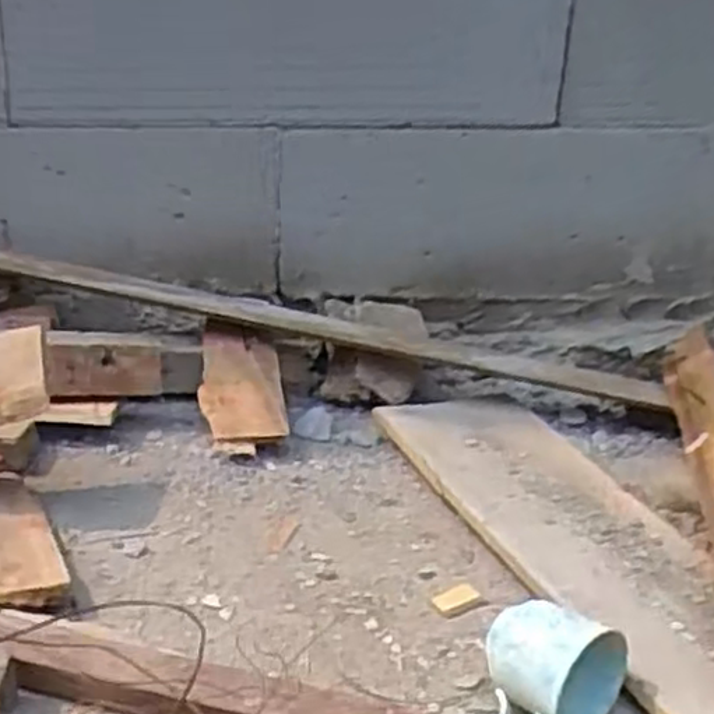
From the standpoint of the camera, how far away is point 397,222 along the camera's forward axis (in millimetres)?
1107

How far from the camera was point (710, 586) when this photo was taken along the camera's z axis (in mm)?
812

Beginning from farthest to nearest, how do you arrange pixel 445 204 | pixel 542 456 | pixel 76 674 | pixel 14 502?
1. pixel 445 204
2. pixel 542 456
3. pixel 14 502
4. pixel 76 674

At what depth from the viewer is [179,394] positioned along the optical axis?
3.588 feet

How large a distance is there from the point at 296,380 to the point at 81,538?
35.2cm

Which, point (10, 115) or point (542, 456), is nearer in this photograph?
point (542, 456)

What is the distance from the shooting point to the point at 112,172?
3.637 feet

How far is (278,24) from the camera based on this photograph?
1.04m

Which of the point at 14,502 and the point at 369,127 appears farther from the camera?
the point at 369,127

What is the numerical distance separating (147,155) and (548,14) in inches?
18.07

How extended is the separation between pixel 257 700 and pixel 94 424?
1.510ft

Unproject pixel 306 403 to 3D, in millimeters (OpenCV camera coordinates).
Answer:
(-60, 54, 1105)

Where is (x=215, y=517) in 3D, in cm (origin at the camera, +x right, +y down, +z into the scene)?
(-13.4, 15.2, 88.7)

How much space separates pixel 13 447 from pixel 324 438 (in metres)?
0.33

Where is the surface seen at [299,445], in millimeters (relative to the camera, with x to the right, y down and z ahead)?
(-63, 95, 1026)

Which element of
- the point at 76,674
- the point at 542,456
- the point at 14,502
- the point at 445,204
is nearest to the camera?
the point at 76,674

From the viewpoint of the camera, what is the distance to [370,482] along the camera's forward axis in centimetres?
96.2

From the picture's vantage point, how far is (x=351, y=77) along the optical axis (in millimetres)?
1044

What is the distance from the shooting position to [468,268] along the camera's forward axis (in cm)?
112.4

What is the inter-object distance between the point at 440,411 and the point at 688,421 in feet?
0.81

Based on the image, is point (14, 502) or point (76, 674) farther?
point (14, 502)

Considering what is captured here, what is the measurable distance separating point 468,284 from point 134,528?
492mm

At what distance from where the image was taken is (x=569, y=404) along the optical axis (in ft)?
3.63
